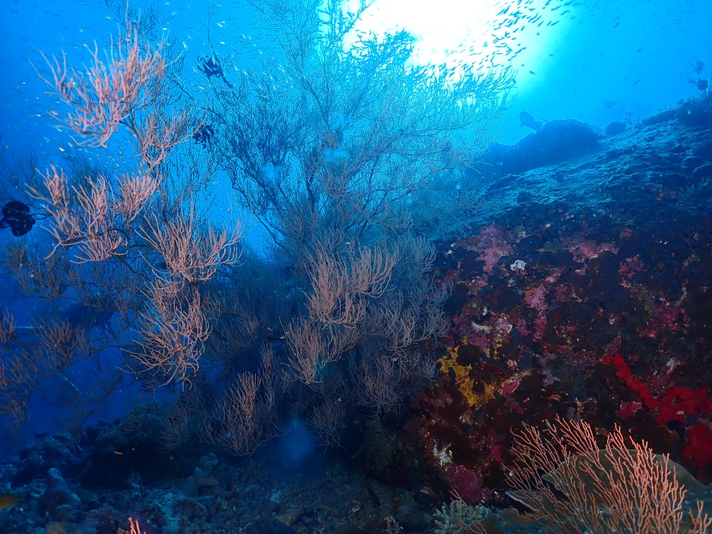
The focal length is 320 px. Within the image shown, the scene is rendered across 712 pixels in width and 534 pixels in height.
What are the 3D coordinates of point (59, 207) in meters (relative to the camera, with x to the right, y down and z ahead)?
(-3.25, -0.65, 3.56)

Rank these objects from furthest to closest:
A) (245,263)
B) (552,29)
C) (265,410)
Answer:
(552,29) > (245,263) > (265,410)

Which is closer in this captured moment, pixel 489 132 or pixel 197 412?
pixel 197 412

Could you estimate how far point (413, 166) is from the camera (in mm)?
7895

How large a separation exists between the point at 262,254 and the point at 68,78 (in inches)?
306

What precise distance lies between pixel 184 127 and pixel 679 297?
7164 millimetres

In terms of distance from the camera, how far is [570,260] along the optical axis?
5176mm

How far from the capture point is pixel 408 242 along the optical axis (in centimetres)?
652

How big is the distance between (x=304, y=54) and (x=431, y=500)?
10.4m

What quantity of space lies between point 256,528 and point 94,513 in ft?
7.37

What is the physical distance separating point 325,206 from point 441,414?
17.0ft

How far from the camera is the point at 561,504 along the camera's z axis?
2582mm

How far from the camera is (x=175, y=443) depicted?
6.21 meters

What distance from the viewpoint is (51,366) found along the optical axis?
4773 mm

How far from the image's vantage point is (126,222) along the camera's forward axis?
4172 millimetres

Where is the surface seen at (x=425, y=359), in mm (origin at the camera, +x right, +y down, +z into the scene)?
(1106, 1463, 5156)

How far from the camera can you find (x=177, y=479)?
247 inches

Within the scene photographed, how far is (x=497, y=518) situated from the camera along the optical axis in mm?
3299

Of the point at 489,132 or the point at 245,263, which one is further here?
the point at 489,132

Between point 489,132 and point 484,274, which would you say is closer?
point 484,274

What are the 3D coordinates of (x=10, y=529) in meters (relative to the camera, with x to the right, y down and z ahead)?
(-4.86, 3.69, 4.57)

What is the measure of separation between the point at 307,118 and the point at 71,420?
8246 mm

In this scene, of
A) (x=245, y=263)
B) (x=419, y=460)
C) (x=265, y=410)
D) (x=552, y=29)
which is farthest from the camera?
(x=552, y=29)
